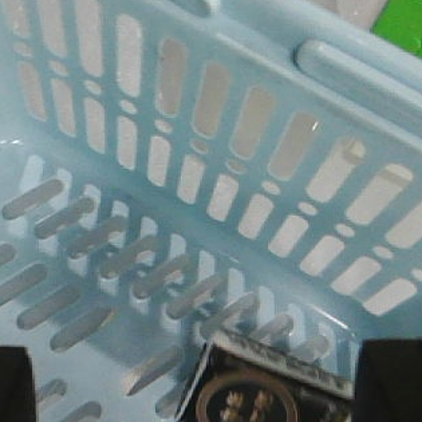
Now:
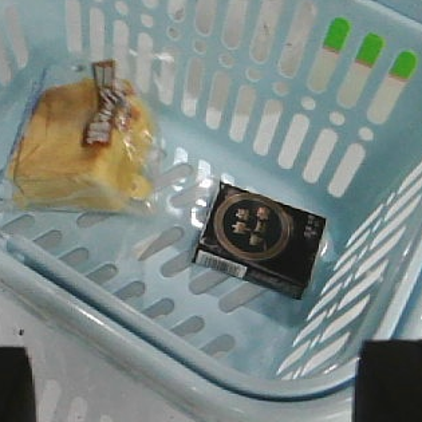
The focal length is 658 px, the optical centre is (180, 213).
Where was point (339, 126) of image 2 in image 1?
[385, 259]
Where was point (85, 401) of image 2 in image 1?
out of view
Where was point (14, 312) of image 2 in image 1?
out of view
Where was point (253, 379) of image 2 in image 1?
out of view
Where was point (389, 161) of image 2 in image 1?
out of view
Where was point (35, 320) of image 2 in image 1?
out of view
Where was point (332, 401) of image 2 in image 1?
out of view
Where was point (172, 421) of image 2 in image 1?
out of view
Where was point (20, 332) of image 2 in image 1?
out of view
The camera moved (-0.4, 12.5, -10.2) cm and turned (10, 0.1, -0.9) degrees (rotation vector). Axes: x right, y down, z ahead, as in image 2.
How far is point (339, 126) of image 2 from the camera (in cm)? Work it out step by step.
In image 1: (385, 259)
Lens distortion: small
Without the rotation = (385, 259) rotated by (-10, -0.1, 0.9) degrees = (388, 380)
Disparity in y = 380 - 126 = 254 px
Pixels from centre = 380 - 213 = 167 px
Depth = (focal length × move down - pixels from centre × move ahead) / disparity = (658 × 12.5 - 167 × (-10.2)) / 254 = (8225 - (-1703.4)) / 254 = 9928.4 / 254 = 39.1 cm
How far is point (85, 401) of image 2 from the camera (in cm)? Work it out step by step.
In image 1: out of view, so can't triangulate
Depth ≈ 39.1 cm
